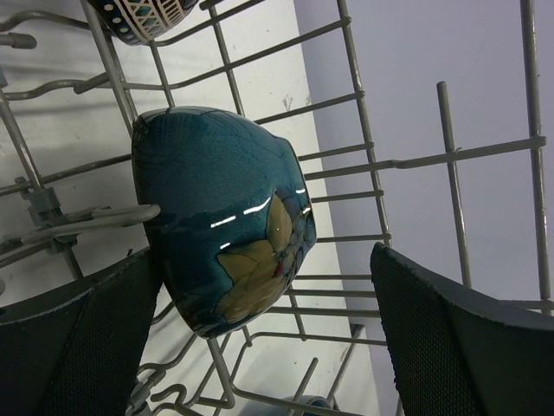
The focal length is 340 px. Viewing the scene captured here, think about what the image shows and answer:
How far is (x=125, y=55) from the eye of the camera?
0.790 feet

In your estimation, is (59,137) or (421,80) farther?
(421,80)

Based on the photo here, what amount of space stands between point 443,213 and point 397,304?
1.637 ft

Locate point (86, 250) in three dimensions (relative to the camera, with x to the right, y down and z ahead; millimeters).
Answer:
(-111, 23, 189)

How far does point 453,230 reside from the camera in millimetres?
557

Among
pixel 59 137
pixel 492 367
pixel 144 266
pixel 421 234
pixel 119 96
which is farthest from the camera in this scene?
pixel 421 234

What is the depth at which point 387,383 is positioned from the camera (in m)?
0.699

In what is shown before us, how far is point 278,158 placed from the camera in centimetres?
15.0

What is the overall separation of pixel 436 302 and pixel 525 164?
1.715 ft

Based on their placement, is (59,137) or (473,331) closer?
(473,331)

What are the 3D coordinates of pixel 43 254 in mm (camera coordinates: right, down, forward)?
(-123, 22, 171)

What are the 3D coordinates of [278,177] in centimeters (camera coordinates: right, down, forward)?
(-0.2, -1.4, 14.6)

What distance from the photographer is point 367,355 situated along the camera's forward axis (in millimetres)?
699

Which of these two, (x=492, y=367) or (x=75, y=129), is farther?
(x=75, y=129)

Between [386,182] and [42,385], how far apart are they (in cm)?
56.4

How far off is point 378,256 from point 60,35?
210 millimetres

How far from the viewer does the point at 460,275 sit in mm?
570

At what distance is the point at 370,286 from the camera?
64.5cm

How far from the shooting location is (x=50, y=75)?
0.600 feet

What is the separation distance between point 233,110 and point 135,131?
230 millimetres

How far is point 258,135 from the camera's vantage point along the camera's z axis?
0.491 ft

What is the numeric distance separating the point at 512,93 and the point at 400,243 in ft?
0.930

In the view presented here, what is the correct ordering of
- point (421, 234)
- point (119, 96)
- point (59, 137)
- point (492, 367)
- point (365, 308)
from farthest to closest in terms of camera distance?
point (365, 308) → point (421, 234) → point (59, 137) → point (119, 96) → point (492, 367)
